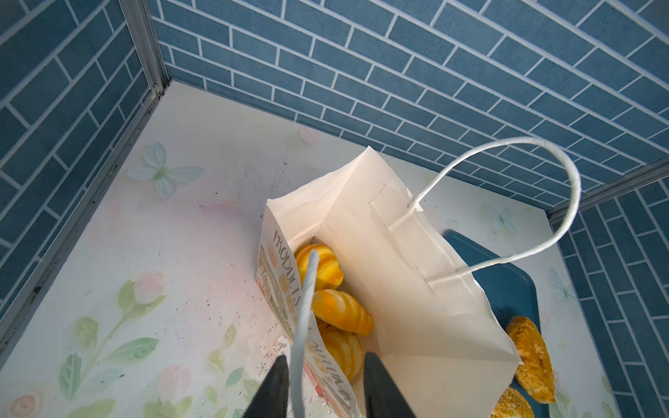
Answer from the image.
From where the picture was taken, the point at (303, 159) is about 54 cm away.
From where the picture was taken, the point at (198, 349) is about 34 cm away.
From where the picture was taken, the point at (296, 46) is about 46 cm away.
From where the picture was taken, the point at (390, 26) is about 42 cm away.
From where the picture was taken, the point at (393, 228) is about 23 cm away.
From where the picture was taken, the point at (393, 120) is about 58 cm away.
